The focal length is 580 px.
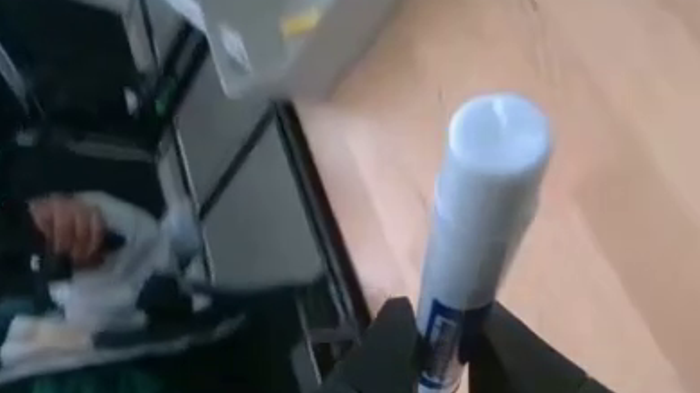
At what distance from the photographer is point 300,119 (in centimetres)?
57.1

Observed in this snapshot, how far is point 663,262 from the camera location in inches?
10.93

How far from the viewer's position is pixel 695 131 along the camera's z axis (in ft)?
0.90

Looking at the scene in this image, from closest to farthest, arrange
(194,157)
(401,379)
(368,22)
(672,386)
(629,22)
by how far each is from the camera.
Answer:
(401,379), (672,386), (629,22), (368,22), (194,157)

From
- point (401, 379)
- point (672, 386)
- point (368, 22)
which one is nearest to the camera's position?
point (401, 379)

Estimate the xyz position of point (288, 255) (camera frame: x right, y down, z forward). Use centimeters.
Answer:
(-5.8, 5.7, 55.8)

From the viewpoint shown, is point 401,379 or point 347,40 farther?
point 347,40

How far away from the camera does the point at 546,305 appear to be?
32.8cm

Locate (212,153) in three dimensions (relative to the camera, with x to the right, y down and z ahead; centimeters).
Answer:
(-16.4, -5.1, 71.7)

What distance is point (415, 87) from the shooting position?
0.44m

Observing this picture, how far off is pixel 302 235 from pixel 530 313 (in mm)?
256

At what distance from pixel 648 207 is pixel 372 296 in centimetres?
22.7

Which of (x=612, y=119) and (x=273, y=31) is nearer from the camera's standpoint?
(x=612, y=119)

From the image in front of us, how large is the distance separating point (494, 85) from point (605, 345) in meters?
0.18

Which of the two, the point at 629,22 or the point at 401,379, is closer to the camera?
the point at 401,379

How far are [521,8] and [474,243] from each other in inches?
13.28

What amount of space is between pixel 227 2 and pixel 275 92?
0.485 feet

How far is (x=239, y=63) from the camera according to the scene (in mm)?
559

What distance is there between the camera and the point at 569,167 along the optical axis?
0.33 meters

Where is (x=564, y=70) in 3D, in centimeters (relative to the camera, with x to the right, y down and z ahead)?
(12.6, -7.3, 33.7)

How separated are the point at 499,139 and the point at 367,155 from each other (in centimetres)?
42.0

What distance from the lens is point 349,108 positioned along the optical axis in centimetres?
51.0

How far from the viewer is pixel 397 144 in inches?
17.76
